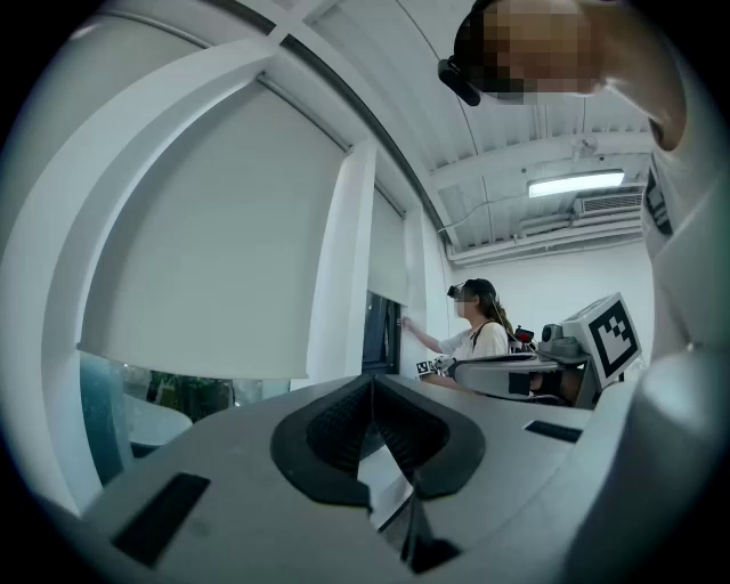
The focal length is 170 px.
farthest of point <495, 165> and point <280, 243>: Point <495, 165>.
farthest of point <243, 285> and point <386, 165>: Point <386, 165>.
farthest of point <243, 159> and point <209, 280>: Point <243, 159>.
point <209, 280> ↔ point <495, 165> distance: 2056 mm.
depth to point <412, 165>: 1225 mm.
